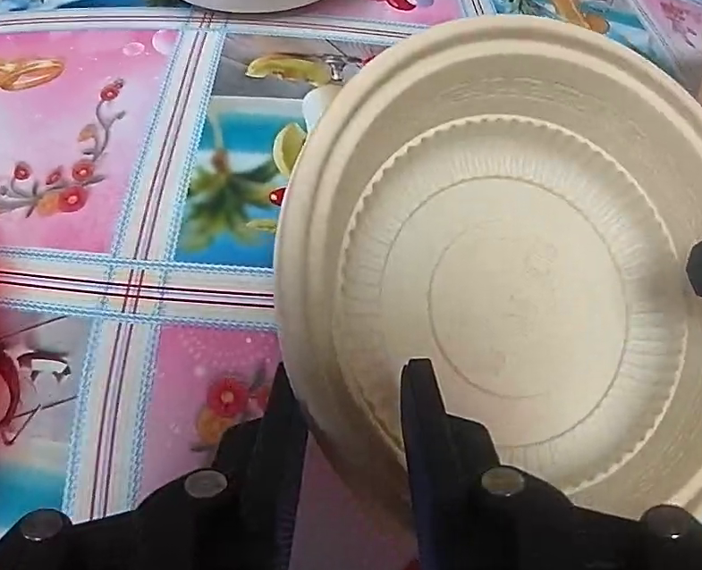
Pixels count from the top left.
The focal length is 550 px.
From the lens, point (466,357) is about 0.152 m away.
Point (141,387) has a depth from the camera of 0.153 m.
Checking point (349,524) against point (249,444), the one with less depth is point (249,444).
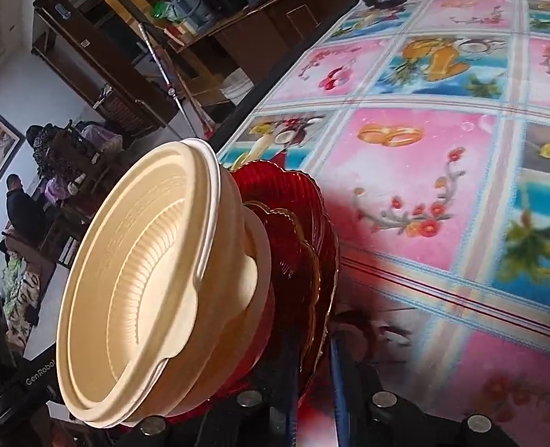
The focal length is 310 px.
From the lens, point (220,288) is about 0.095 m away.
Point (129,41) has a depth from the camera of 3.705 m.
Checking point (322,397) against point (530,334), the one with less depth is point (530,334).
